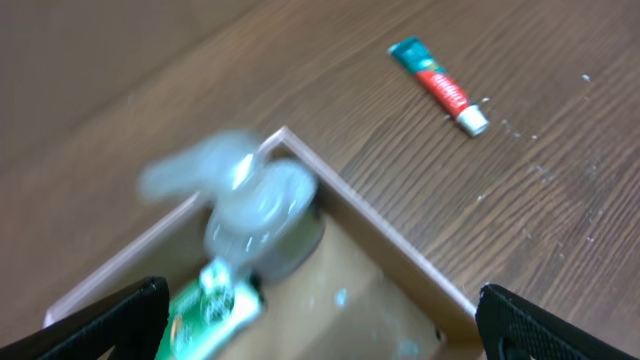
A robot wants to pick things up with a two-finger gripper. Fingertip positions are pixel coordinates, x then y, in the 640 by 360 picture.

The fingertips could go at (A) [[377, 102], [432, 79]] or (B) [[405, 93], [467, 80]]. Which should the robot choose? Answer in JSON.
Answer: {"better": "B", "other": "finger_hits_object"}

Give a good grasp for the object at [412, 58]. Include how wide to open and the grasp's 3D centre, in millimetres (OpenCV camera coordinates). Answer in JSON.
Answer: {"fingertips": [[416, 92], [454, 77]], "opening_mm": 47, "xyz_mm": [126, -105, 355]}

